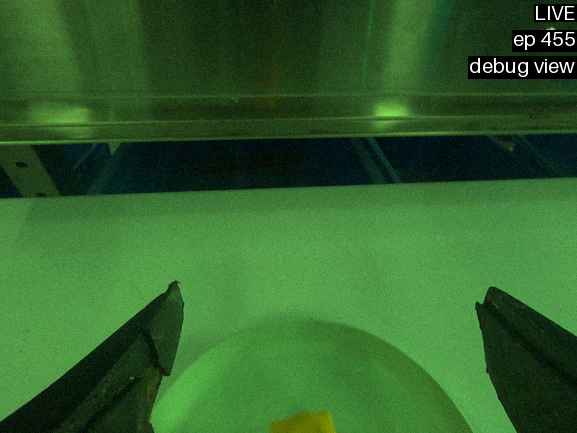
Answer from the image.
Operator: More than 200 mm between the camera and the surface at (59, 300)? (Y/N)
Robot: Y
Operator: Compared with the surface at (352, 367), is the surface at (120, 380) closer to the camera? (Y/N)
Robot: Y
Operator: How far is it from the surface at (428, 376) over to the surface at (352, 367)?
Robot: The actual distance between the surface at (428, 376) and the surface at (352, 367) is close to 45 mm.
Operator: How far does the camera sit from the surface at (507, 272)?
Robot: The depth of the surface at (507, 272) is 294 mm.
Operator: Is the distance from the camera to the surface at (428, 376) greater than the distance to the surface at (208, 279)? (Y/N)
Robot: N
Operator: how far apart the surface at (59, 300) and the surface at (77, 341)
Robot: The actual distance between the surface at (59, 300) and the surface at (77, 341) is close to 40 mm.
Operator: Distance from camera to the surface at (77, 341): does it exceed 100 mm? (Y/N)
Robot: Y
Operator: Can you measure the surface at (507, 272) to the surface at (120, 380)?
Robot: In the real scene, the surface at (507, 272) and the surface at (120, 380) are separated by 303 mm, point to point.
